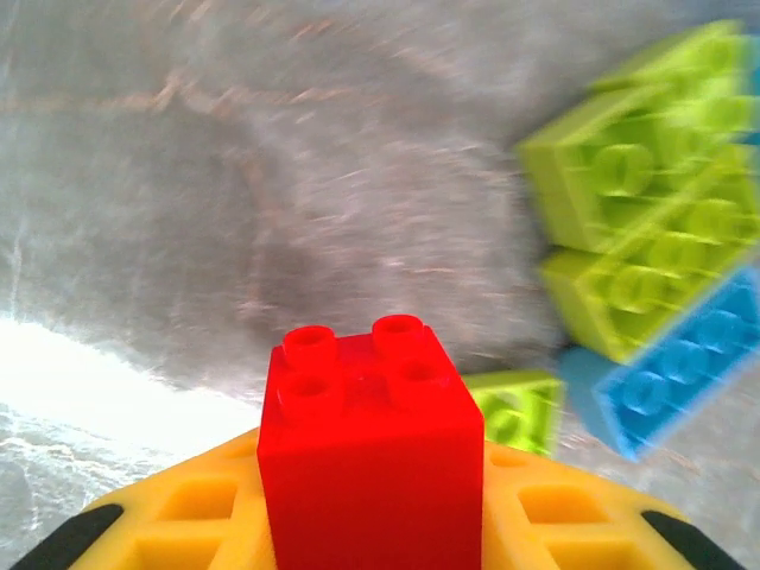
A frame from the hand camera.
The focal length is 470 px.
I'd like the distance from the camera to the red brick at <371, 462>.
2 in

